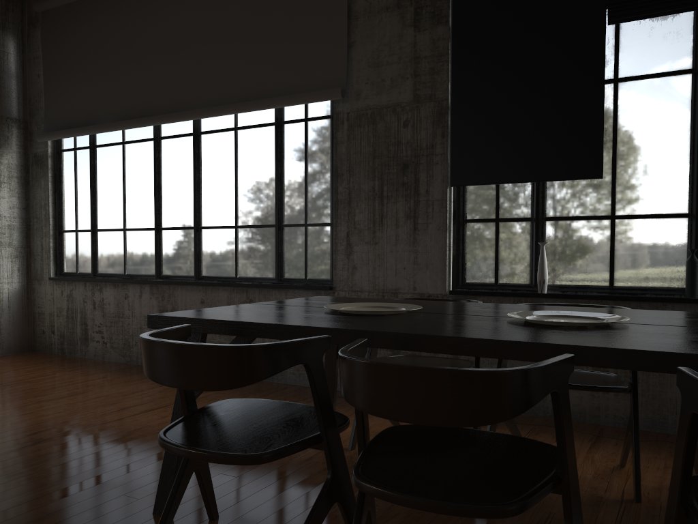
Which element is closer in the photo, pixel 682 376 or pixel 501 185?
pixel 682 376

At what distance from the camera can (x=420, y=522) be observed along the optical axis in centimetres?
294

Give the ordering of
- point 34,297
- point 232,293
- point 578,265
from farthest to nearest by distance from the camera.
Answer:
point 34,297 → point 232,293 → point 578,265

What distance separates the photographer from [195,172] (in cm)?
666

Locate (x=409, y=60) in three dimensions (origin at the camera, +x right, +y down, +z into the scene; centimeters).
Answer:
(53, -194, 531)

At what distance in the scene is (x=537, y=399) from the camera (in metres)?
1.73

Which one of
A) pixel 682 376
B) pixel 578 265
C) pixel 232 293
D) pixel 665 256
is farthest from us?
pixel 232 293

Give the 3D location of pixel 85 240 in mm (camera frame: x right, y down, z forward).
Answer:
(-3335, -519, 7647)

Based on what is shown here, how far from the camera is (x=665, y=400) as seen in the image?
4.43 m

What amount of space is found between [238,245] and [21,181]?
3534mm

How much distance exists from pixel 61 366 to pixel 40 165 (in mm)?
2736

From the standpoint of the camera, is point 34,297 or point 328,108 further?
point 34,297

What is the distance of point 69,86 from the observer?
748 centimetres

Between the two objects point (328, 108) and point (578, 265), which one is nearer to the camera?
point (578, 265)

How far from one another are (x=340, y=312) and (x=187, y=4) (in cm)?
487

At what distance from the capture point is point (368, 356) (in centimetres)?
415

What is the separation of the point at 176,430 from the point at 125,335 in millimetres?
5101

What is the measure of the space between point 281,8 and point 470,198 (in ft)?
8.83

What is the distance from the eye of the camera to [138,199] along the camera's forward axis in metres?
7.16

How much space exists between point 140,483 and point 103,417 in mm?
1599

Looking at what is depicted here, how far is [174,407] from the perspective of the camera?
303 cm

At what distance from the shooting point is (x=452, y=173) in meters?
5.18

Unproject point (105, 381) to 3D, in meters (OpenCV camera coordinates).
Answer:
(-2.50, 1.02, 6.21)
